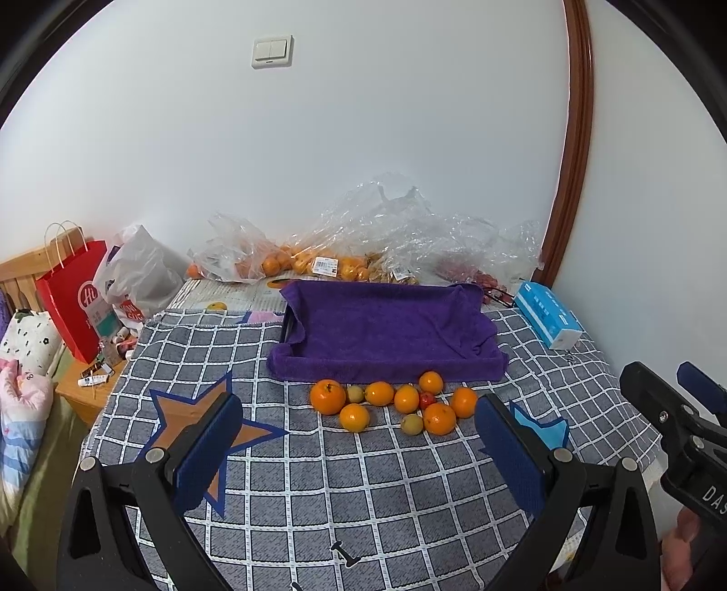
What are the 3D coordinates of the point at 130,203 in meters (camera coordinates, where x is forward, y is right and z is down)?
(0.517, -0.616, -0.302)

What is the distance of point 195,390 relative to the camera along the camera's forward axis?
320mm

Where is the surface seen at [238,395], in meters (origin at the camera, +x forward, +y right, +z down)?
(0.323, -0.155, 0.101)

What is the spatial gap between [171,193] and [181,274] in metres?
0.229

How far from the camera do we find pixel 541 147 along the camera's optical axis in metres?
0.530

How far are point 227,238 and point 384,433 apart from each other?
0.399m

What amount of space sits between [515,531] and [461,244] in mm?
488

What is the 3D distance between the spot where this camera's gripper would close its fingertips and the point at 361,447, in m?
0.193

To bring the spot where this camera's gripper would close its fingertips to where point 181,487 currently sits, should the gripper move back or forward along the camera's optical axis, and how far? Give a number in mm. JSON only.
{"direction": "back", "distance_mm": 76}

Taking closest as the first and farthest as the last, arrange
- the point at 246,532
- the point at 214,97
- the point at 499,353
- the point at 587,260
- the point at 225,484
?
the point at 246,532, the point at 225,484, the point at 499,353, the point at 214,97, the point at 587,260

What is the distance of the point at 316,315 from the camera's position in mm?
480

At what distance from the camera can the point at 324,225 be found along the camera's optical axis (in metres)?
0.569

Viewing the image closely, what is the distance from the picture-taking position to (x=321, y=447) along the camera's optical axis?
28.0 centimetres

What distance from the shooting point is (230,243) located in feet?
1.444

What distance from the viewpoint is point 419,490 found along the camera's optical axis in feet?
0.814

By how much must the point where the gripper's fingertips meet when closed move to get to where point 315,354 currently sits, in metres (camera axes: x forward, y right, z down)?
(0.269, -0.063, 0.021)

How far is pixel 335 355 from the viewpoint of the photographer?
0.403 meters

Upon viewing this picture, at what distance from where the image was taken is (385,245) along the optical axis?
0.595 m

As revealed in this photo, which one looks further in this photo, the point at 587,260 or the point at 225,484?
the point at 587,260

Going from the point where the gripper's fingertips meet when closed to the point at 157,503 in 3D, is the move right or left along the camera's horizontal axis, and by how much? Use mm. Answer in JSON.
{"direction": "left", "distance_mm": 49}

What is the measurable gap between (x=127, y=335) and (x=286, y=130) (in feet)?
2.262

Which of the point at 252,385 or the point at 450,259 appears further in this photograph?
the point at 450,259

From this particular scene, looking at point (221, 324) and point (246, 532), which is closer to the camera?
point (246, 532)

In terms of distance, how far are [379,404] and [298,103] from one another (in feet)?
1.974

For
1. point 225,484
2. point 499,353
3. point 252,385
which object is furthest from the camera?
point 499,353

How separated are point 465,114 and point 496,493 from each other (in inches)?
28.41

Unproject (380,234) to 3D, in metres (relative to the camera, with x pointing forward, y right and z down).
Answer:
(0.591, 0.046, -0.177)
